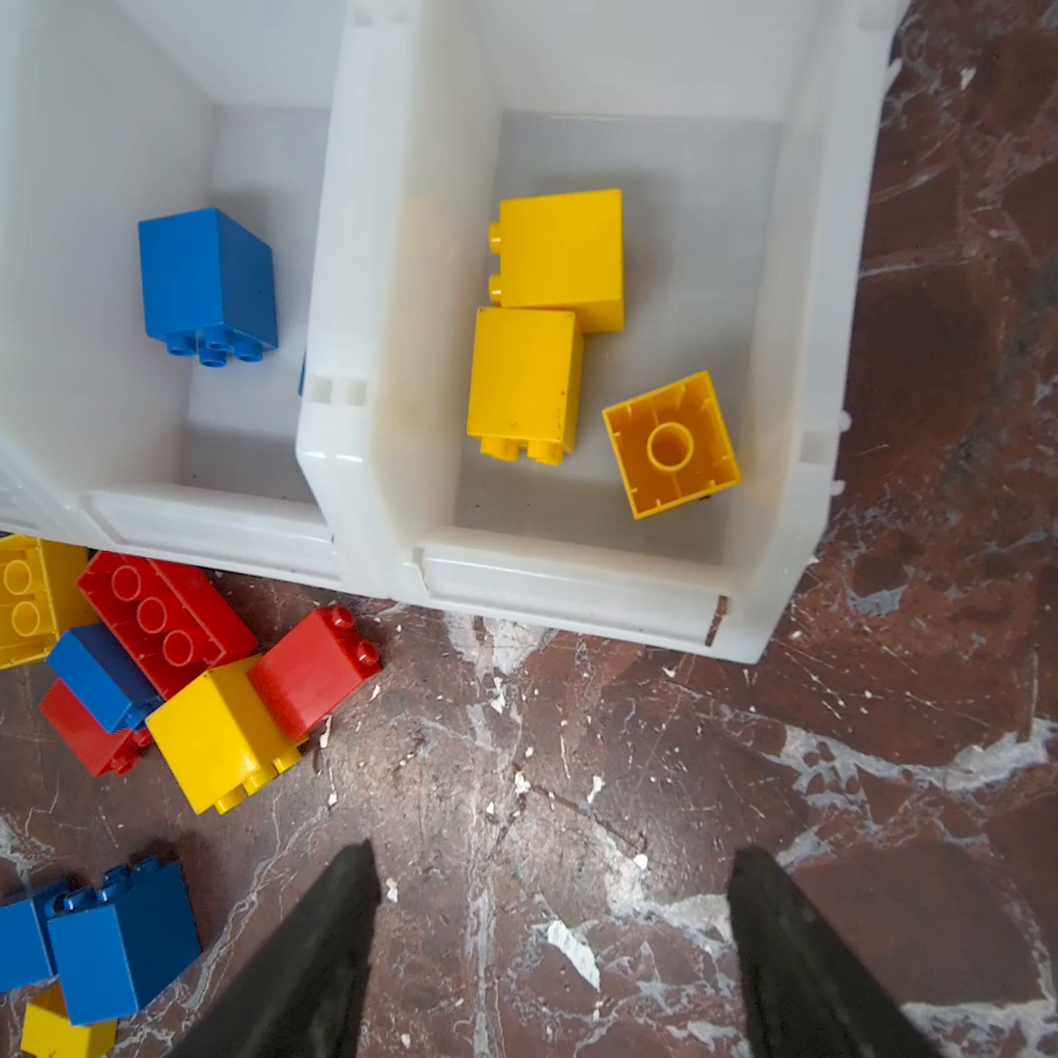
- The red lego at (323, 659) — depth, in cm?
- 22.3cm
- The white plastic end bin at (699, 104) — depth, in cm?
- 20.3cm
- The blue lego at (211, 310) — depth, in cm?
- 20.8cm
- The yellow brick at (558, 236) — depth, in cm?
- 18.7cm
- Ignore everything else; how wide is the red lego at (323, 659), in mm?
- 43mm
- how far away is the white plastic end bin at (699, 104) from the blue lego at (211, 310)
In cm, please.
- 18.1cm
